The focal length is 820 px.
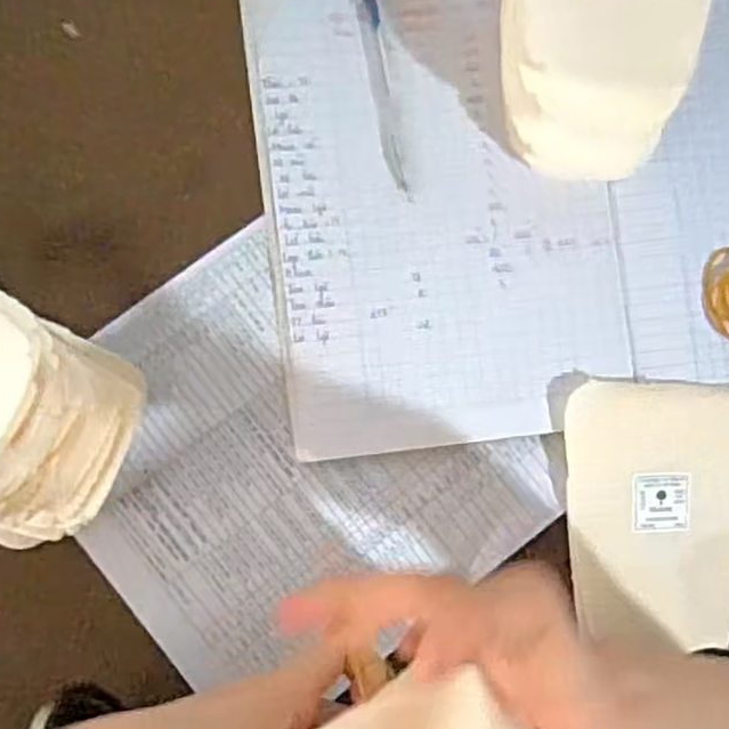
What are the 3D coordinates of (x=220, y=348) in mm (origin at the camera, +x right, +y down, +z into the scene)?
(-69, -6, 405)

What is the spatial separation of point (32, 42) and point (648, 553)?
385 mm

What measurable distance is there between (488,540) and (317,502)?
0.283 ft

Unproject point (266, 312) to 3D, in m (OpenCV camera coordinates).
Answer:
(-0.047, -0.024, 0.408)

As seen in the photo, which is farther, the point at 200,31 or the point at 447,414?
the point at 200,31

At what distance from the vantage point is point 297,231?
413mm

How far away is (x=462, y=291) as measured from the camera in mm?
408

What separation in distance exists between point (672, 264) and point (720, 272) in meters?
0.026

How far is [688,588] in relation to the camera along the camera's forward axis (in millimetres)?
387

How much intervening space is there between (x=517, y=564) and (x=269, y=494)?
127 mm

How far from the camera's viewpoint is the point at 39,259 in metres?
0.425

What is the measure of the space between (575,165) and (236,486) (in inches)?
8.72

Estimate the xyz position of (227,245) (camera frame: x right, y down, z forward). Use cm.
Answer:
(-6.6, -5.6, 41.3)

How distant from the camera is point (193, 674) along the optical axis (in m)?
0.373

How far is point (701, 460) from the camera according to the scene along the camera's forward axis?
0.396 meters

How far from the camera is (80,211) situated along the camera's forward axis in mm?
433

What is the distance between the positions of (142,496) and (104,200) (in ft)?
0.512

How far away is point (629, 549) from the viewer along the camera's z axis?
38.8 centimetres

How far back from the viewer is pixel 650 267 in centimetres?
41.1

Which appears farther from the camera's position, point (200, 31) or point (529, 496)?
point (200, 31)
